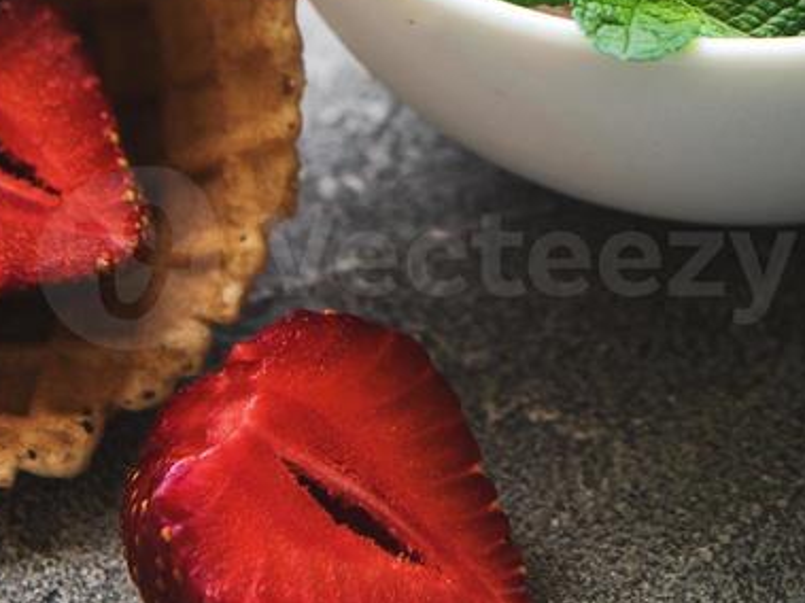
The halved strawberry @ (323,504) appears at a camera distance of 37.1 centimeters.
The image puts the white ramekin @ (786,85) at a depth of 36.4 centimeters.
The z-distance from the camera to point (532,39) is 36.7 centimeters.
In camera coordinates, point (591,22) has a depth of 36.5 centimeters.
